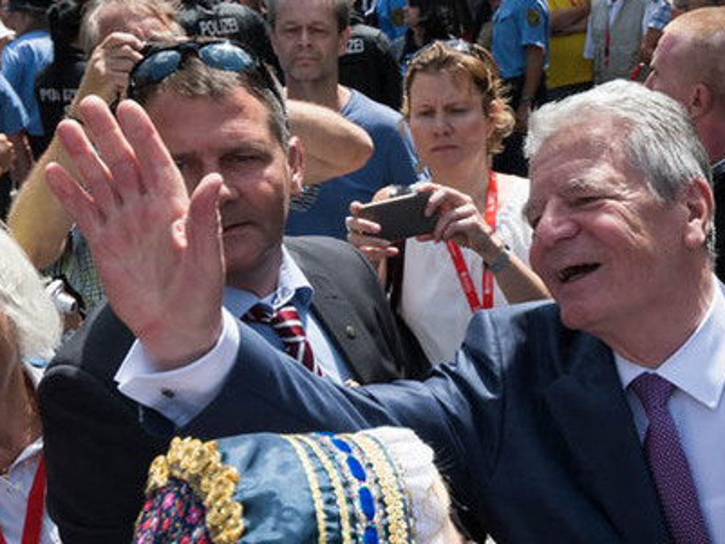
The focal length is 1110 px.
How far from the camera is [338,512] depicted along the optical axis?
1.26 metres

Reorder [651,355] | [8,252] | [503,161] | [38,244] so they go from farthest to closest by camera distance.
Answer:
[503,161] → [38,244] → [8,252] → [651,355]

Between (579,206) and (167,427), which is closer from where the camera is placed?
(167,427)

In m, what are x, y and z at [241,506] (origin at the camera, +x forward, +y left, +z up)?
(1.21, 0.13, -0.26)

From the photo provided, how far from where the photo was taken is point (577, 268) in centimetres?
220

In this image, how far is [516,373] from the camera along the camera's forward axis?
7.18 ft

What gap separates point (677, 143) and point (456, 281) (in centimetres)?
112

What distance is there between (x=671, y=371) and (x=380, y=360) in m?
0.75

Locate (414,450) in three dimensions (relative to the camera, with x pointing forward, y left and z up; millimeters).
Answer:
(1445, -66, -233)

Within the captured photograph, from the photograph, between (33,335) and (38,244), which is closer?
(33,335)

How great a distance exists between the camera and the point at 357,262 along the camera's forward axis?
2.87 m

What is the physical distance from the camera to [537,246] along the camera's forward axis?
2258mm

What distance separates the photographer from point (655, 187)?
7.36 ft

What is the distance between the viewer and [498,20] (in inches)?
368

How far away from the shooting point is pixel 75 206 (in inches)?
69.7

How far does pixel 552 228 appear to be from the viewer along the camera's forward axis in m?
2.25

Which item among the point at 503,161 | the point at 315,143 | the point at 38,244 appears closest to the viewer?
the point at 38,244

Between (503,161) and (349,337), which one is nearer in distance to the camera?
(349,337)

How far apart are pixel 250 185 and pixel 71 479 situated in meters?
0.83

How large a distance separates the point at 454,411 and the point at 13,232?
1.73 metres

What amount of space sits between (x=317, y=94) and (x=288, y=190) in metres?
2.49

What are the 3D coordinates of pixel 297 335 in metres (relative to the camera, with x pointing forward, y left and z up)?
(2.46, 0.15, -0.14)

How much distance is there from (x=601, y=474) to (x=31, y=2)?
24.3 feet
